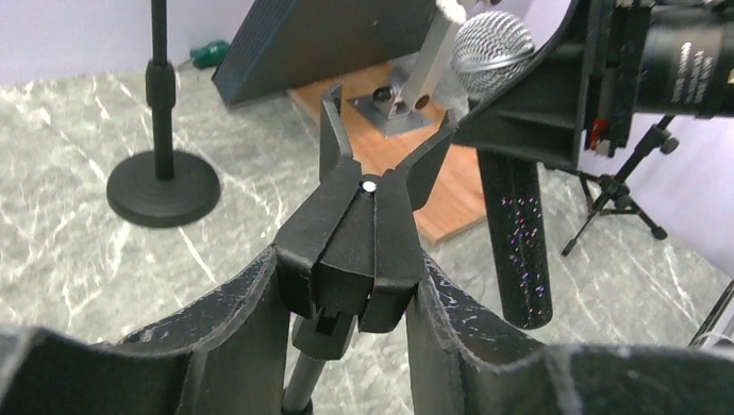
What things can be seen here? A microphone, black gripper parts, a pole with a round black base, a small tripod, a wooden board with a metal fitting, a dark panel and a small green object.
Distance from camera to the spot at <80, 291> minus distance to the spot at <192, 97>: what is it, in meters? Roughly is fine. -0.23 m
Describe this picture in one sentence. A gripper's black jaws close on a dark fitting on a pole, while another black gripper on the right holds a microphone above a grey marble-patterned surface.
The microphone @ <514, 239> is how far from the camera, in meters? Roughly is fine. 0.33 m
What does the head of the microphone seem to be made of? Silver metal mesh
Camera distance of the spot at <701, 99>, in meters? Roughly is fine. 0.22 m
